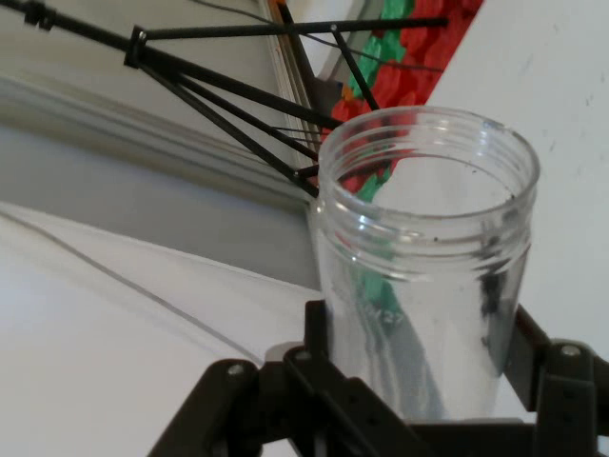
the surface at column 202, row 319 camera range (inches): 32.8
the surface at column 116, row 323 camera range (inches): 30.2
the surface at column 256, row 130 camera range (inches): 54.2
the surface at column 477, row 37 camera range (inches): 29.1
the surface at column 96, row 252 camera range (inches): 33.5
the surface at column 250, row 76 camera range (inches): 71.6
